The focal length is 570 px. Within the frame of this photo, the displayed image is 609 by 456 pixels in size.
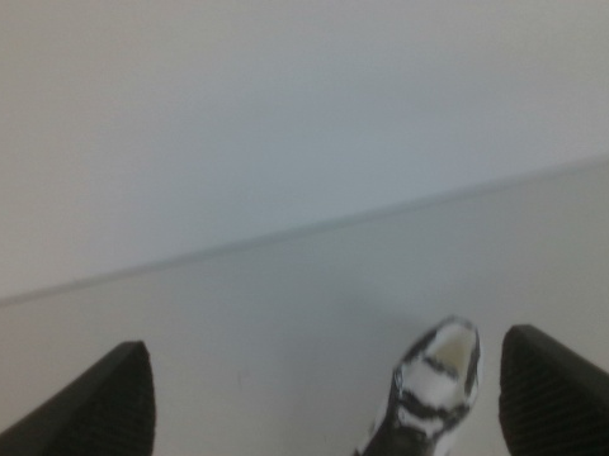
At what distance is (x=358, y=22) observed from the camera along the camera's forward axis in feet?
1.312

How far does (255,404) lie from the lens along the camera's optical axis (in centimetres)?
41.7

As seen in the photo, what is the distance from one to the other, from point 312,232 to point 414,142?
5.09 inches

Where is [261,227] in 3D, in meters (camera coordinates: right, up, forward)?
(-0.038, 0.001, 0.518)

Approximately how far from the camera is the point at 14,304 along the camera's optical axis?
48.7cm

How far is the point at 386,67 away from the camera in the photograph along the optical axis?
43.2cm

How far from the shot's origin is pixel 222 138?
434mm

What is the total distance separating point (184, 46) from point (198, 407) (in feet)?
0.827

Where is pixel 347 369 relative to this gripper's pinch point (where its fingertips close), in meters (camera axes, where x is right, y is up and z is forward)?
(0.026, -0.075, 0.312)

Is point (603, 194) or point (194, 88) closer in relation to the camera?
point (194, 88)

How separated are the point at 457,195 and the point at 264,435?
0.982 ft

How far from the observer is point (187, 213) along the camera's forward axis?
47.9 cm

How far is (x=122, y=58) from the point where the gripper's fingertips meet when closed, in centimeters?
30.8

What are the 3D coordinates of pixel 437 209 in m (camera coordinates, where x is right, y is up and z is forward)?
(0.133, 0.018, 0.574)

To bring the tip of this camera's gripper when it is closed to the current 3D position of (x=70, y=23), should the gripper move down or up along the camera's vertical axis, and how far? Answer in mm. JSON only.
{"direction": "up", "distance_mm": 152}

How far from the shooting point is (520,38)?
447 mm

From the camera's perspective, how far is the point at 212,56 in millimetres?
384

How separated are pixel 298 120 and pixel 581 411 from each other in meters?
0.379

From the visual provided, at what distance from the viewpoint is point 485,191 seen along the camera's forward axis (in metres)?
0.572

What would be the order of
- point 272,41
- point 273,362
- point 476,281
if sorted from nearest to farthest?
point 272,41, point 273,362, point 476,281

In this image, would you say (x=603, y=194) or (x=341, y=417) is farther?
(x=603, y=194)

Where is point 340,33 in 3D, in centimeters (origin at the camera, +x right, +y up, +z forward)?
(2.5, 13.6, 40.1)

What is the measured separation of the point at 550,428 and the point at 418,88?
1.274 feet

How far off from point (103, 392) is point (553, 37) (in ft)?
1.514

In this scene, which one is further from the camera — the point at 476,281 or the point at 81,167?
the point at 476,281

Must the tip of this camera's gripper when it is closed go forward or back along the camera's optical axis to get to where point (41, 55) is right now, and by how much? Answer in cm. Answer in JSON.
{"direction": "forward", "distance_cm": 23.0}

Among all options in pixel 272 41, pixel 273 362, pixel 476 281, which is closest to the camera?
pixel 272 41
